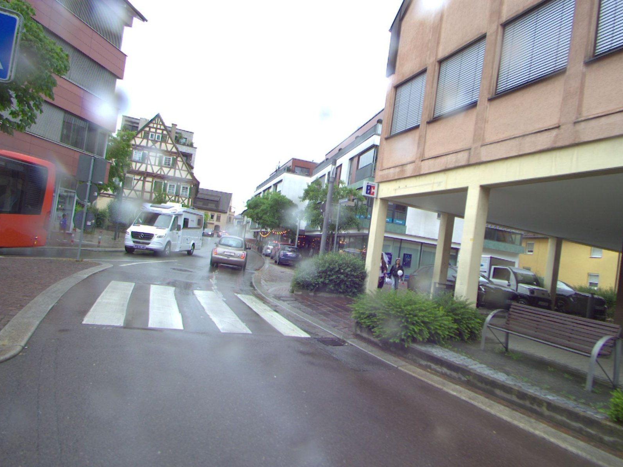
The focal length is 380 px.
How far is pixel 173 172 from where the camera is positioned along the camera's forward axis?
44.9 metres

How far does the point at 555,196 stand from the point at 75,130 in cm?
2115

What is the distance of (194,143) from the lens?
238 ft

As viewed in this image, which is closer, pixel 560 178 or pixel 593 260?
pixel 560 178

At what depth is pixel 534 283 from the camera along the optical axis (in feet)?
47.2

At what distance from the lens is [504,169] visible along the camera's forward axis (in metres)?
7.60

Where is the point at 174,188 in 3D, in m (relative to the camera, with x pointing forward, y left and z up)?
(45.04, 15.82, 4.96)

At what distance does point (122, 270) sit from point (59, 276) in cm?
273

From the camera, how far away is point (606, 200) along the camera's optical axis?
25.6 ft

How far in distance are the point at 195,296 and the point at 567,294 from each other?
14.4m

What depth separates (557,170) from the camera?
6549 millimetres

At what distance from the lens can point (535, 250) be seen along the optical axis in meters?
40.5

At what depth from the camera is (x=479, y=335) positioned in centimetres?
697

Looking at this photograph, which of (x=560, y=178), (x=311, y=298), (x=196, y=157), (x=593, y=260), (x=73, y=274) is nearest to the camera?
(x=560, y=178)

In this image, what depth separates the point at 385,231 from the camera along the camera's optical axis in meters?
11.9

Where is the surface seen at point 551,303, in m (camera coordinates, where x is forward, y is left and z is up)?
(13.58, -8.63, -2.44)

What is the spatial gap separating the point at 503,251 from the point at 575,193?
25266mm

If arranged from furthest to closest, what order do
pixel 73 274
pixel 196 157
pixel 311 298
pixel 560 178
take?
pixel 196 157 → pixel 311 298 → pixel 73 274 → pixel 560 178

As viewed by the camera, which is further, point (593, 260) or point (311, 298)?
point (593, 260)

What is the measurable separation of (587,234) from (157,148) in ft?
140

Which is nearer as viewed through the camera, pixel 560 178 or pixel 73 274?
pixel 560 178

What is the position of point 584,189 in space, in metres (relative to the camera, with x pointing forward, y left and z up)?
(7.22, -5.20, 0.81)

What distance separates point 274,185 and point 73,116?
3441cm
